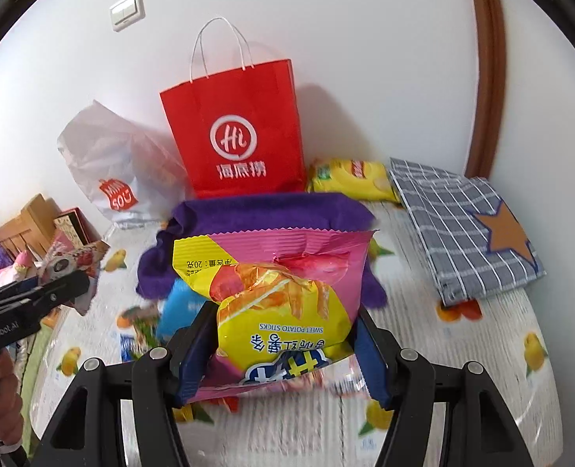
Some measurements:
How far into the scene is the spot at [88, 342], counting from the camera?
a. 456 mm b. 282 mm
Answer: b. 282 mm
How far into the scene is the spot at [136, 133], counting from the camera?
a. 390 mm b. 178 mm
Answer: a. 390 mm
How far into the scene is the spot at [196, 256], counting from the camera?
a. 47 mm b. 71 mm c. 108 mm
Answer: c. 108 mm
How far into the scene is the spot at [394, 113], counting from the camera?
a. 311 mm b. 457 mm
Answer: b. 457 mm
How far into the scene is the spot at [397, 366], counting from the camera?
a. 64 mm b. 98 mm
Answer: a. 64 mm
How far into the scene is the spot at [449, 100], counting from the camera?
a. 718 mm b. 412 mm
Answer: b. 412 mm
